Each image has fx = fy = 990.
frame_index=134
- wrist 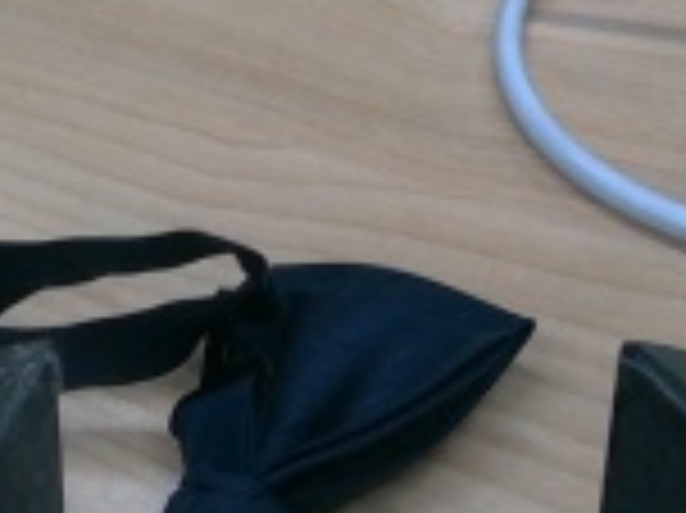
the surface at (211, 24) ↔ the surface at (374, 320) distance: 12 cm
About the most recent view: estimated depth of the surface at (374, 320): 15 cm
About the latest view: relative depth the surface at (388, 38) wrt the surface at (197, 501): 11 cm
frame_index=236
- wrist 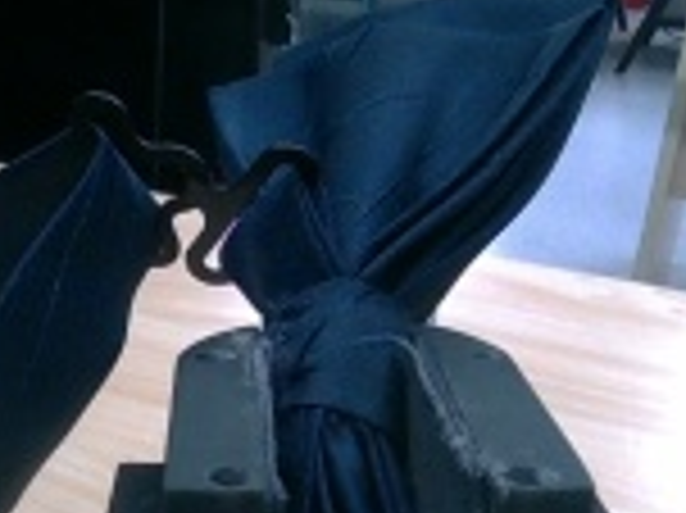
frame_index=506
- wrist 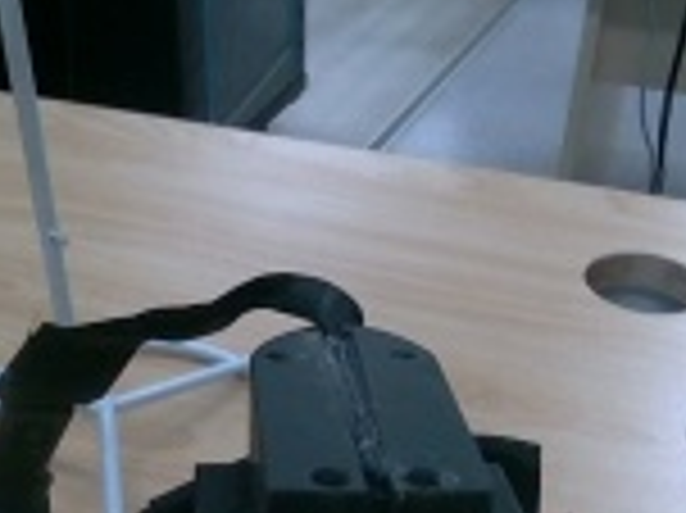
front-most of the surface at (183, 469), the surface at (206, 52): the surface at (183, 469)
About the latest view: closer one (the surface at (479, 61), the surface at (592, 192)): the surface at (592, 192)
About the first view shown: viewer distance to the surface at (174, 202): 20 cm
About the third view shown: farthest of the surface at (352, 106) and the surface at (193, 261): the surface at (352, 106)
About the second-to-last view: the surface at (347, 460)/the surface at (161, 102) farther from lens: the surface at (161, 102)
